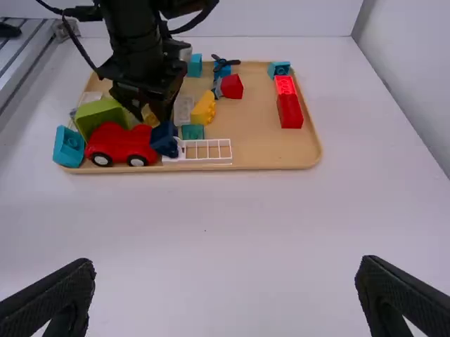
The wooden tray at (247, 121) lies ahead of the gripper tips, along the gripper axis, by 37.1 cm.
Only counting the approach direction, the red car is forward of the fingertip plane by 27.3 cm.
The lateral offset of the paler yellow block at (204, 112) from the gripper fingertips is 3.5 cm to the left.
The paler yellow block at (204, 112) lies ahead of the gripper tips, along the gripper axis, by 34.5 cm.
In this image, the red car sits on the gripper's left.
To line the gripper up with the wooden tray, it needs to move 3.3 cm to the right.
